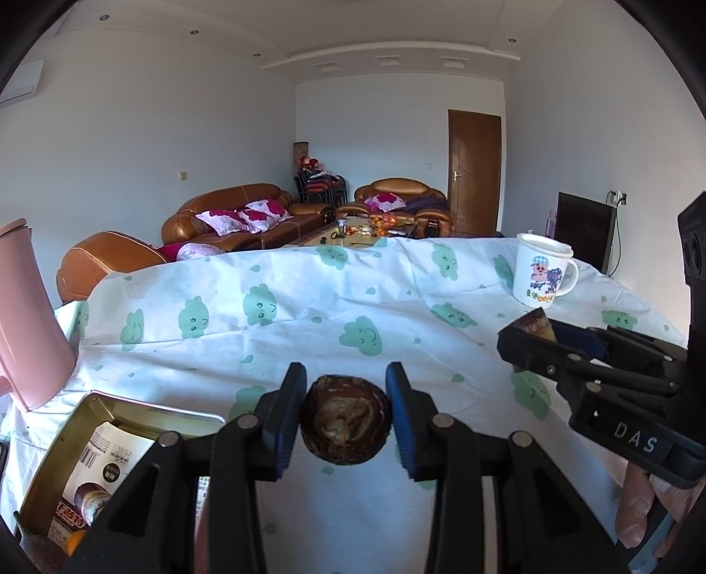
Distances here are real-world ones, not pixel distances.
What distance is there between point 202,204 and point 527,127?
13.196ft

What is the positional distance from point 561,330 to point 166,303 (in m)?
0.418

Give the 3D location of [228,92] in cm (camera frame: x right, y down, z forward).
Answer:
(-149.1, -267.4, 243.5)

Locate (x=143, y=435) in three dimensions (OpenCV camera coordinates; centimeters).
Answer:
(-16.7, 11.0, 15.7)

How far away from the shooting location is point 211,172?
2.602m

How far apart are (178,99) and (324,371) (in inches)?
126.60

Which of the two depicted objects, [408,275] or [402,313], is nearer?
[402,313]

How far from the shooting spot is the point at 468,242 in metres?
0.431

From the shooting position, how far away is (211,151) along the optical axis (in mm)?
2520

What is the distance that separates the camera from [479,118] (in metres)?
3.151

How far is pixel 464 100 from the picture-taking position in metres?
3.078

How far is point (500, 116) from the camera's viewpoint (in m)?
2.998

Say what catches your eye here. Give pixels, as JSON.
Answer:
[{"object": "printed packet", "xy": [95, 476]}, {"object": "open gold tin", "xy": [53, 450]}]

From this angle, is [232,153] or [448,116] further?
[448,116]

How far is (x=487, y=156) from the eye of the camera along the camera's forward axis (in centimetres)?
339.0

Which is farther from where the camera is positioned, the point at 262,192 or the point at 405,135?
the point at 405,135

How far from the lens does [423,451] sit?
0.069m

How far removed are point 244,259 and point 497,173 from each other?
448.5cm
